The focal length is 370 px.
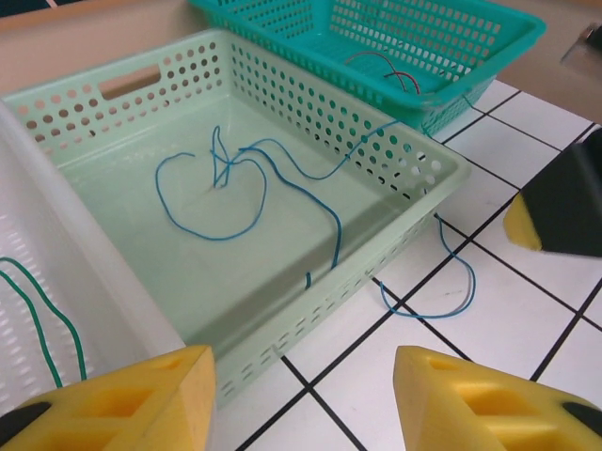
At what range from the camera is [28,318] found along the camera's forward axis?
0.275 m

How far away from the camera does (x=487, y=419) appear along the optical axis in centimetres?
6.0

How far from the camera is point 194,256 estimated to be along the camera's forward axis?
319 mm

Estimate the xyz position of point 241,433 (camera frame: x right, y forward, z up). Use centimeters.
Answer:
(-3.7, 23.4, -13.0)

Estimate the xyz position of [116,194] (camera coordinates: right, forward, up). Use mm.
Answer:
(-180, 364, 33)

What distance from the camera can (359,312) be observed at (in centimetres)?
29.0

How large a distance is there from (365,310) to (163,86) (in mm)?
329

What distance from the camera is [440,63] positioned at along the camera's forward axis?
1.634 feet

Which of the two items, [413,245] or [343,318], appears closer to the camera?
[343,318]

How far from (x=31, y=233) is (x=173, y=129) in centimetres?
18.6

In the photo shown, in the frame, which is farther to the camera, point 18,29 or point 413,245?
point 18,29

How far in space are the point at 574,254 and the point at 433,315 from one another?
0.122 metres

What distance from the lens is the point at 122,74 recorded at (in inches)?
15.01

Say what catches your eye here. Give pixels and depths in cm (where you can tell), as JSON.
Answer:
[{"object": "pale green basket", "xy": [282, 343]}, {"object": "teal basket", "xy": [442, 105], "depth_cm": 30.1}, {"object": "blue cable", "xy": [218, 239]}, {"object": "green cable", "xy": [39, 324]}, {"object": "white basket", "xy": [89, 282]}, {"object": "tiled desk", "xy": [527, 319], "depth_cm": 28.8}]

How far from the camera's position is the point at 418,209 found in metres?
0.251

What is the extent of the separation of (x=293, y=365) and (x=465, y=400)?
8.11 inches

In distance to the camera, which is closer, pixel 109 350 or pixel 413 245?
pixel 109 350

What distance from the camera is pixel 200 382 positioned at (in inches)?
3.32
